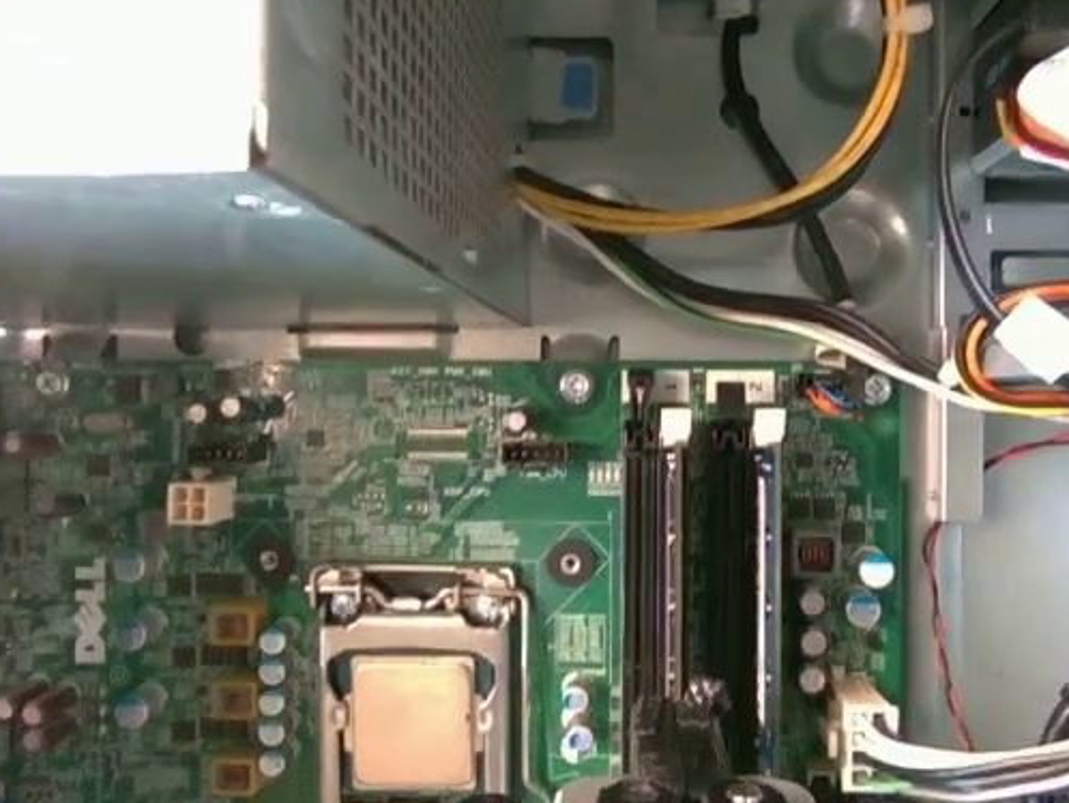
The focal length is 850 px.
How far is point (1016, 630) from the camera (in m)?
0.220
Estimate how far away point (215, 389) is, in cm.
21.1
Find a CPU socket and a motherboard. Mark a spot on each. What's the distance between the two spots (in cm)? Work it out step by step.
CPU socket: at (417, 653), depth ≈ 20.4 cm
Motherboard: at (288, 606), depth ≈ 20.9 cm
Offset across the image ≈ 3.5 cm
Depth offset = 20.9 − 20.4 = 0.5 cm
Total distance = √(offset across the image² + depth offset²) = √(3.5² + 0.5²) = 3.5 cm
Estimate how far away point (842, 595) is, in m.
0.200
